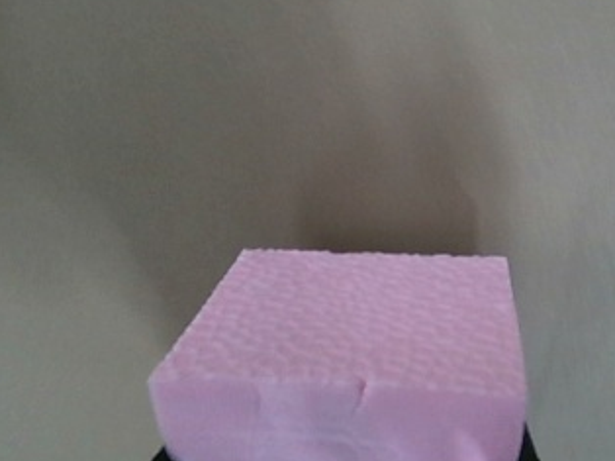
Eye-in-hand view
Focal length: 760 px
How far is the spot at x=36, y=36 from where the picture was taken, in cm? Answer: Approximately 18.3 centimetres.
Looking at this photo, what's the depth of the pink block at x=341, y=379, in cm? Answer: Approximately 12.4 centimetres.
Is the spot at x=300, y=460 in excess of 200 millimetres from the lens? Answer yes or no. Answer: No.
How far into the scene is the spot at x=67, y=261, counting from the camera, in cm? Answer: Approximately 20.0 centimetres.
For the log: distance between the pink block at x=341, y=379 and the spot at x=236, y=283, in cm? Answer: Approximately 4.0 centimetres.
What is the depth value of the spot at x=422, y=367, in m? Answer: Approximately 0.126 metres.
